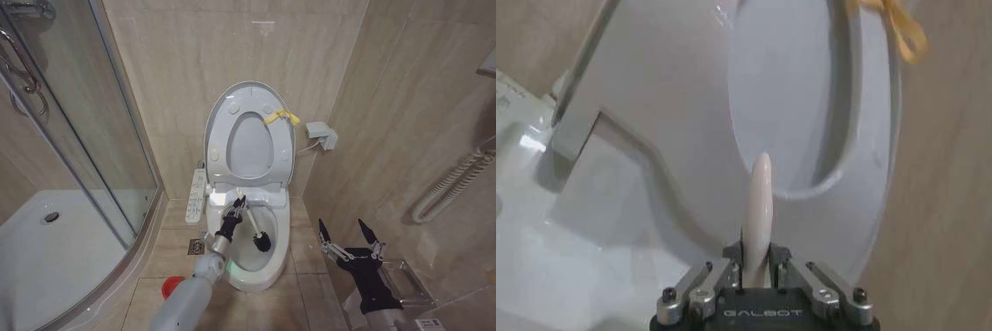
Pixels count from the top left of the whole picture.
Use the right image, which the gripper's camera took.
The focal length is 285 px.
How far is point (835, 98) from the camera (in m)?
0.41
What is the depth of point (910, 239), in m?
0.65
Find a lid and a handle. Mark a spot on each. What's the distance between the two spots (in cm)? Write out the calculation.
Lid: pixel (672, 66), depth: about 26.1 cm
Handle: pixel (761, 197), depth: about 19.3 cm
Offset across the image: about 11.5 cm
Depth offset = 26.1 - 19.3 = 6.8 cm
Straight-line distance = sqrt(offset across the image^2 + depth offset^2) = sqrt(11.5^2 + 6.8^2) = 13.4 cm
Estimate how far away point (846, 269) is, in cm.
39.3
